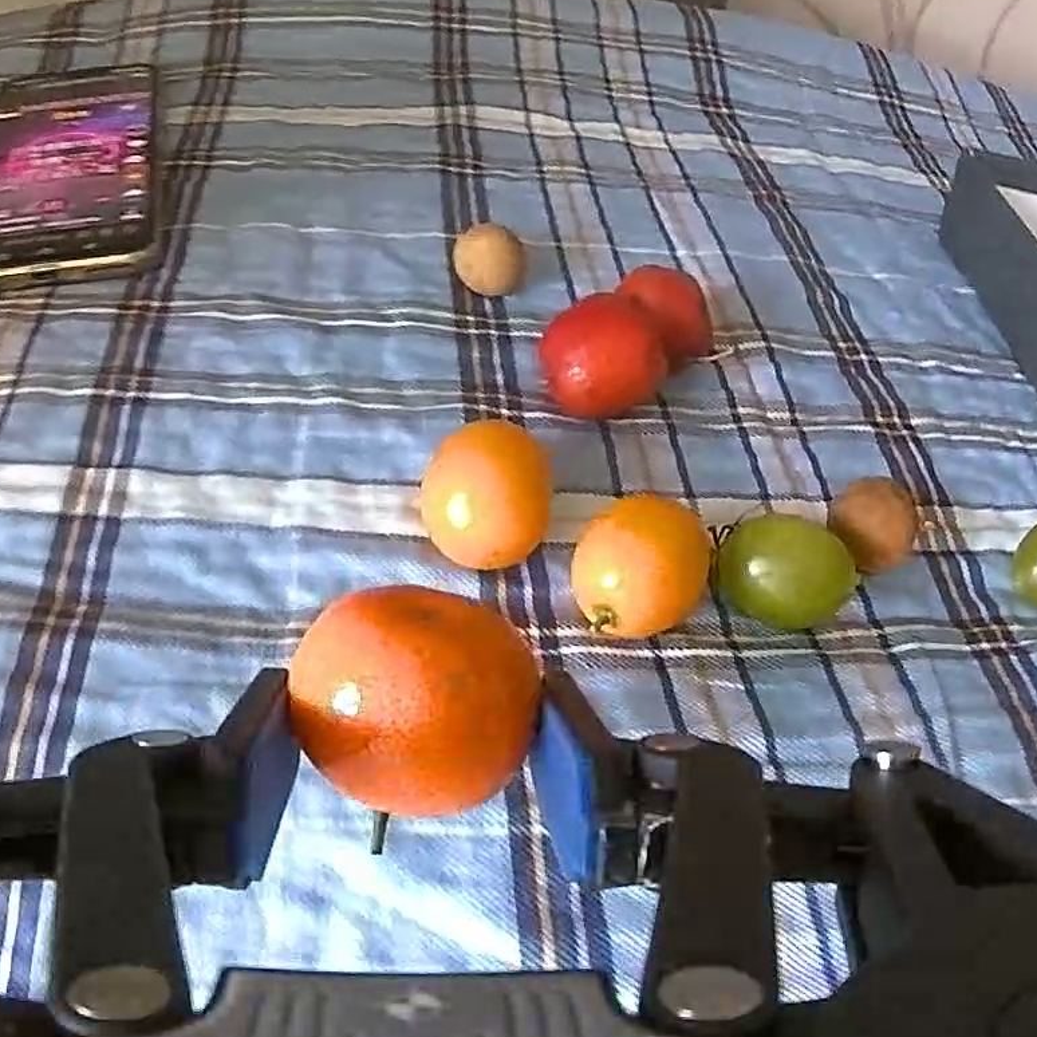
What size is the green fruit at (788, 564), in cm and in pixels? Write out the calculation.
Real size ≈ 2.7 cm
Opposite edges: (761, 620), (811, 519)
Size in pixels = sqrt((811 - 761)^2 + (620 - 519)^2) = 113 px
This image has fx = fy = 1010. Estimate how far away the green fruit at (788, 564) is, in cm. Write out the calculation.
Distance = focal length * real size / size in pixels = 1010 * 2.7 / 113 = 24.1 cm
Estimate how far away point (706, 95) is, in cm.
44.0
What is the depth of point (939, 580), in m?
0.245
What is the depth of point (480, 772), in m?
0.134
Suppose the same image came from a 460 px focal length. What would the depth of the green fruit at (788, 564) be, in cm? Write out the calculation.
Distance = focal length * real size / size in pixels = 460 * 2.7 / 113 = 11.0 cm
